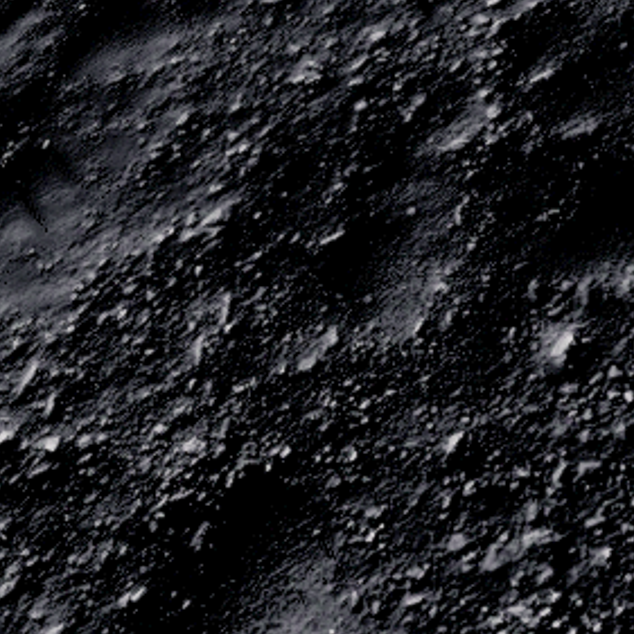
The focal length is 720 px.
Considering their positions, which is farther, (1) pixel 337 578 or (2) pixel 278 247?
(2) pixel 278 247

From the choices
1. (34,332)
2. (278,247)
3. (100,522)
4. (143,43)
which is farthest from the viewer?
(143,43)

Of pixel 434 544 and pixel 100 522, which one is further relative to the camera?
pixel 100 522

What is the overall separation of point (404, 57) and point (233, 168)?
1.12m

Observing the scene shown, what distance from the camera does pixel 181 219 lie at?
3896 millimetres

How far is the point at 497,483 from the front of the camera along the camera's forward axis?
266 centimetres

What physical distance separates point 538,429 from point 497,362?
1.06 ft

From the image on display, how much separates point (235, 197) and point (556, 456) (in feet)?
6.95

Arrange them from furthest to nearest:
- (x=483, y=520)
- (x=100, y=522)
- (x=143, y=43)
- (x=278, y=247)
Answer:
(x=143, y=43) > (x=278, y=247) > (x=100, y=522) > (x=483, y=520)

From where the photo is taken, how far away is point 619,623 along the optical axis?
7.57ft

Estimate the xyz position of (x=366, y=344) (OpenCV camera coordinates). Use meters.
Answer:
(0.22, 0.12, 3.13)

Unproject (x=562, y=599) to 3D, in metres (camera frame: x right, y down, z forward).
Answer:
(0.82, 0.94, 2.39)

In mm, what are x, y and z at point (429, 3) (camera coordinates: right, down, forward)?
(644, -1790, 4135)

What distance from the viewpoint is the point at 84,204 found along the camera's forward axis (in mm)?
4236

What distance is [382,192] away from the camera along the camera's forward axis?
3.53 metres

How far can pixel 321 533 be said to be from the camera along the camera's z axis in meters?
2.76

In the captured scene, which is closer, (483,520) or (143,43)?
(483,520)

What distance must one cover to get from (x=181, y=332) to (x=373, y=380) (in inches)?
40.1

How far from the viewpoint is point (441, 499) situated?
2.69 meters

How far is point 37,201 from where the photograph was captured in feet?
14.4

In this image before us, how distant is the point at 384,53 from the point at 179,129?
1.28 metres

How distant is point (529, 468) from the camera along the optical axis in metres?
2.65

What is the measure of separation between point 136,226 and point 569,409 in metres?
2.48
